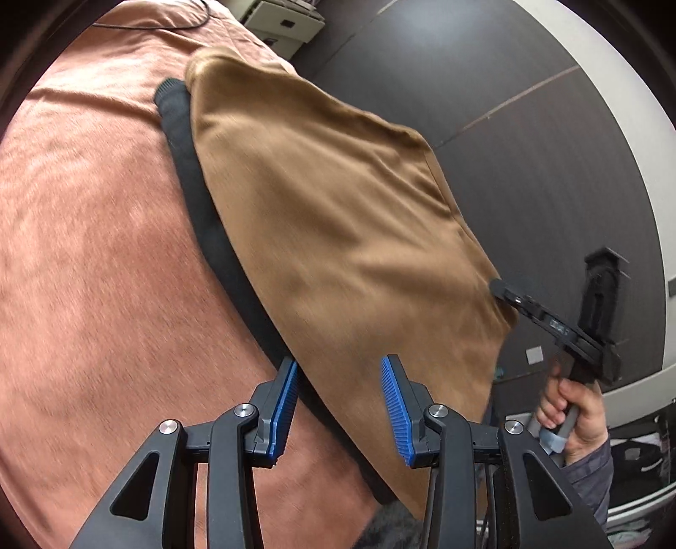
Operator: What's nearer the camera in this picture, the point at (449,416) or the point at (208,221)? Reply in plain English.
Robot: The point at (449,416), it seems.
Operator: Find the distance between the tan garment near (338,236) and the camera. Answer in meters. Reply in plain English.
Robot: Maybe 0.134 m.
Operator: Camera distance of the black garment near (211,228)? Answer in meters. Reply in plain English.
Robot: That's 0.114 m.
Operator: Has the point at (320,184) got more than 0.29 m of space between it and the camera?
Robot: Nope.
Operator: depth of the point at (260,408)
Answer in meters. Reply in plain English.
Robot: It's roughly 0.078 m from the lens.
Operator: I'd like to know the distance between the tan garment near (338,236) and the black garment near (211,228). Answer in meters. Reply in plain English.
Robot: I'd say 0.066 m.
